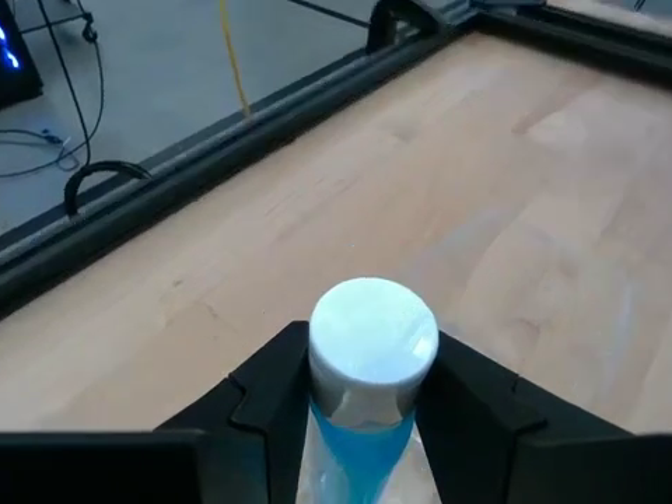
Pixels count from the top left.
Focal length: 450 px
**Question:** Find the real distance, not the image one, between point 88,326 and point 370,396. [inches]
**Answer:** 7.4

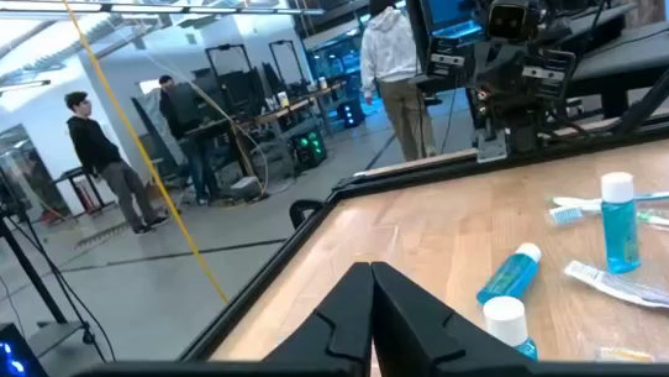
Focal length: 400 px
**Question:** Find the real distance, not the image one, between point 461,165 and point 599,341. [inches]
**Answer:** 18.6

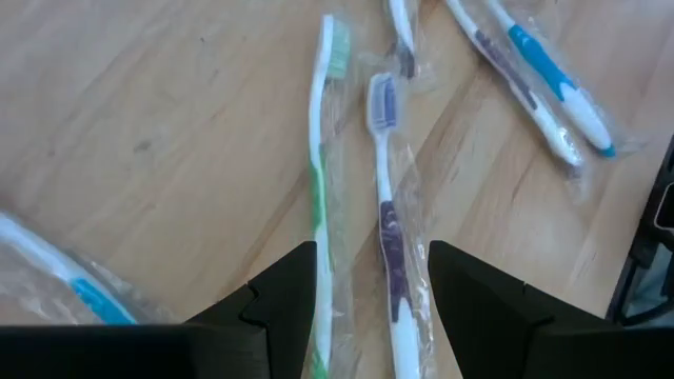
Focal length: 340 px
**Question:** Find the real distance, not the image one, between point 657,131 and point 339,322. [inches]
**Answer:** 11.4

